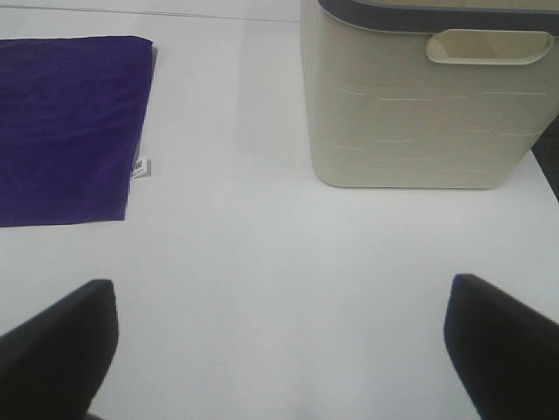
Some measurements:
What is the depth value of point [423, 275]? Approximately 0.399m.
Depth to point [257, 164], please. That's 0.483m.
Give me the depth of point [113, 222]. Around 0.428m.
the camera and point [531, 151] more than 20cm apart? yep
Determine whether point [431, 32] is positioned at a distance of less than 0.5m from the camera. yep
